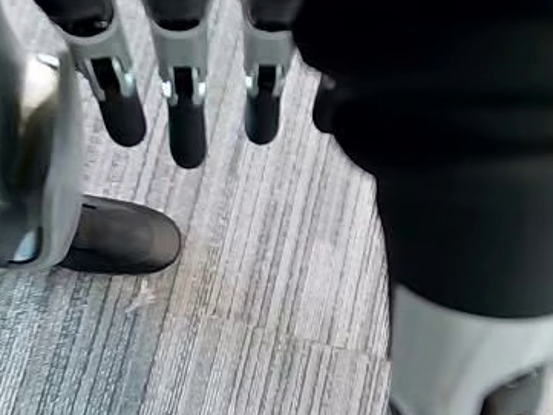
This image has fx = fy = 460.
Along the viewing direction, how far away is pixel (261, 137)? 16.7 cm
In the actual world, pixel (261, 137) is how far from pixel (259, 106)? 1.4 cm
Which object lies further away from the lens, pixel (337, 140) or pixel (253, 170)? Pixel (253, 170)
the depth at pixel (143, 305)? 41.5 cm
